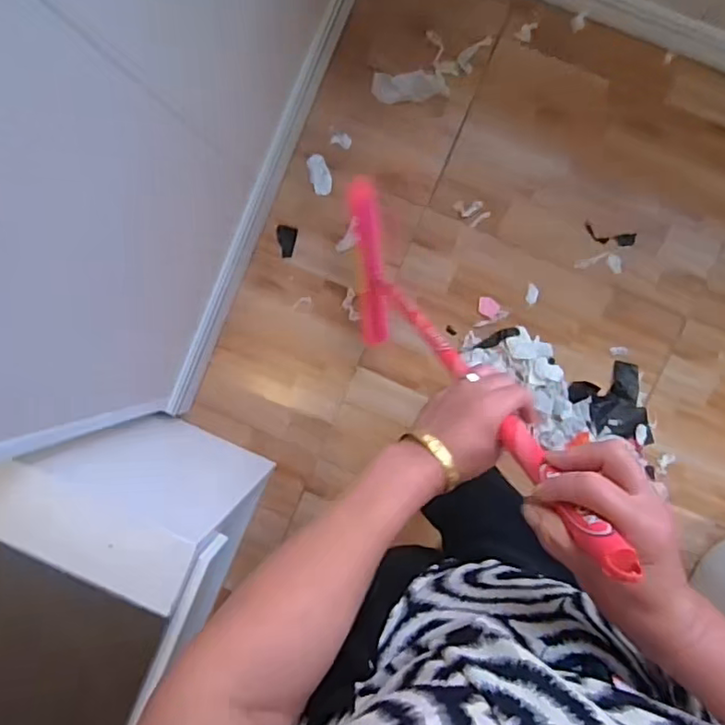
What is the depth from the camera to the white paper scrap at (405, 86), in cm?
128.1
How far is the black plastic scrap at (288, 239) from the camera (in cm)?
130.2
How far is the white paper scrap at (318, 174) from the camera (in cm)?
129.3
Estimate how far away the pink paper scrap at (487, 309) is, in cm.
127.0
